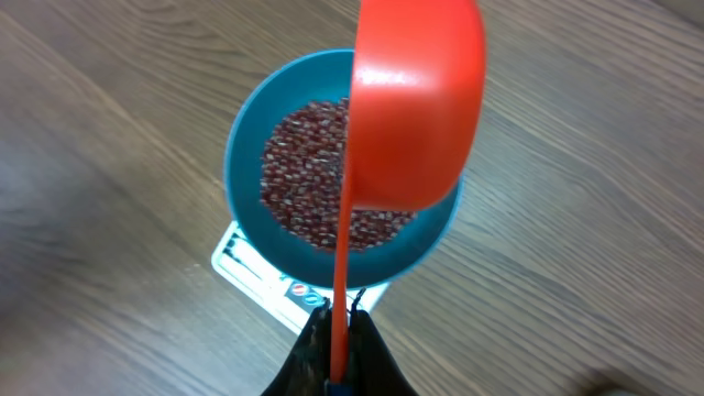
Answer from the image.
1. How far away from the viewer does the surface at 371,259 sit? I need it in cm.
Approximately 28.5 cm.
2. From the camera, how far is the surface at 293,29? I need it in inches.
Maybe 14.3 in.
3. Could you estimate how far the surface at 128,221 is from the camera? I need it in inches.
Its depth is about 14.9 in.
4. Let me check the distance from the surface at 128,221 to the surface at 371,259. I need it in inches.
The distance is about 10.7 in.
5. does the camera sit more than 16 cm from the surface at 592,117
yes
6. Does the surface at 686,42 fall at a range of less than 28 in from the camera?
yes
